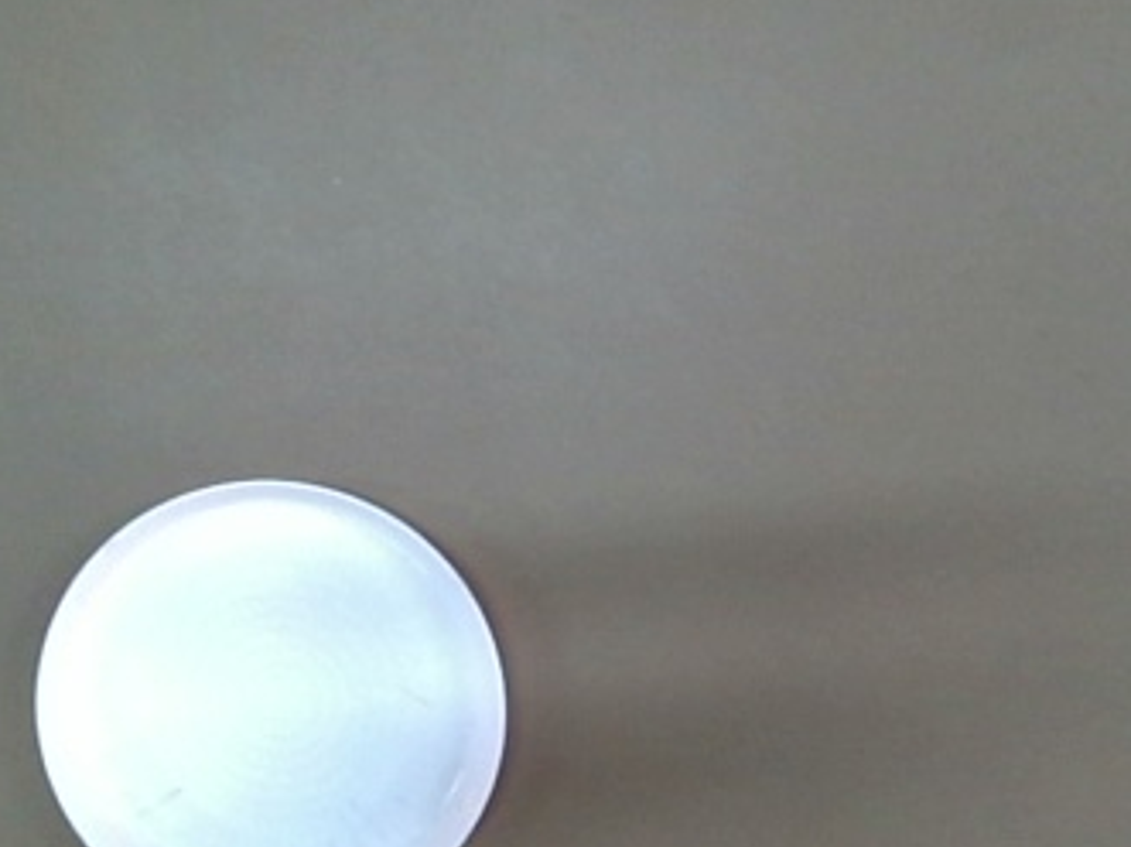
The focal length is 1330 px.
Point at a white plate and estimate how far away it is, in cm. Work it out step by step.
Pixel: (268, 681)
Endpoints: (39, 708), (503, 708)
Size in pixels = 503 - 39 = 464 px
Real size ≈ 18.5 cm
Depth = focal length * real size / size in pixels = 1330 * 18.5 / 464 = 53.0 cm
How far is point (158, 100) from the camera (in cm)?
51.2
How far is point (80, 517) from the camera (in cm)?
53.1
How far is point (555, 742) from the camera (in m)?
0.544
